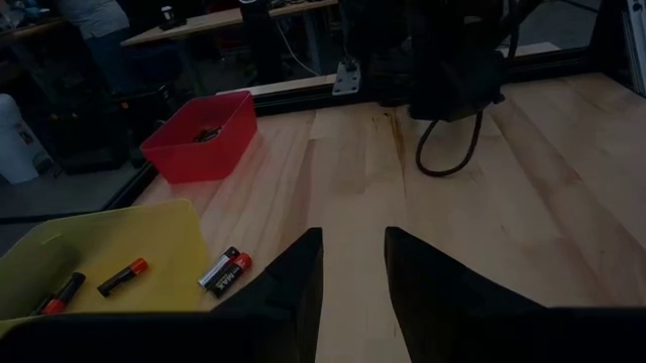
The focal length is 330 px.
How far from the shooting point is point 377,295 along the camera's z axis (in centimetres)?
28.0

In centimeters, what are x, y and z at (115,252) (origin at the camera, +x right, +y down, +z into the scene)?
(-23.9, 7.8, 36.9)

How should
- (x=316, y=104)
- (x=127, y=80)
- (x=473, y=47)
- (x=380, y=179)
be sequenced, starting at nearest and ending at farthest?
(x=473, y=47) < (x=380, y=179) < (x=316, y=104) < (x=127, y=80)

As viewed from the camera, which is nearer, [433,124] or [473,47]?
[473,47]

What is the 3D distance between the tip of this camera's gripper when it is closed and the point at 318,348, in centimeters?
18.1

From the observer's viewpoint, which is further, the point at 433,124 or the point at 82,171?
the point at 82,171

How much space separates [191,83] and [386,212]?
10.764 ft

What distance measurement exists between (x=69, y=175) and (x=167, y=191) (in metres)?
2.827

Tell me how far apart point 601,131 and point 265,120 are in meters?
0.514

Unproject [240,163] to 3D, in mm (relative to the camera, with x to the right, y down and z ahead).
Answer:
(-132, -33, 512)

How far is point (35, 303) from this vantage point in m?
0.334

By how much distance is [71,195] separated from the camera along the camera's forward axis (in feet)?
7.728

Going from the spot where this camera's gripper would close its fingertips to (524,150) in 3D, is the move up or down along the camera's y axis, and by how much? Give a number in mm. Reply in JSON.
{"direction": "up", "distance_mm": 61}

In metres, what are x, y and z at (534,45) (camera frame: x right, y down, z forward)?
(0.418, -0.277, 0.645)

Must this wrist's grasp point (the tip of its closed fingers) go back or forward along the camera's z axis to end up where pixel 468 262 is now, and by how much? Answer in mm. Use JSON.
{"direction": "forward", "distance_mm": 181}

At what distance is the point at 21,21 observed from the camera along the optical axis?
2943mm

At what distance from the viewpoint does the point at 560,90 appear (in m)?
0.508

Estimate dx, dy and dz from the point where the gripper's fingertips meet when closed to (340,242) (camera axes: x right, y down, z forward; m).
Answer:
(0.006, 0.041, 0.229)

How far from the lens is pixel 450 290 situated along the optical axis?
64 mm

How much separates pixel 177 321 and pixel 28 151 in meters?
3.654

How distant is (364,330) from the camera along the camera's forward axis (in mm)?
258

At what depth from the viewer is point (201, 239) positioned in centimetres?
34.5

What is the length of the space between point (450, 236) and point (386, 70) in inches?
11.29

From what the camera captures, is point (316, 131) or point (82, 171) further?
point (82, 171)

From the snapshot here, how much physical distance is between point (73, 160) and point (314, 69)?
2.138 m

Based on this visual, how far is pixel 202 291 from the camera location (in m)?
0.321

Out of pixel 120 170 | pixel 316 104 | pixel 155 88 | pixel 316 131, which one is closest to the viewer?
pixel 316 131
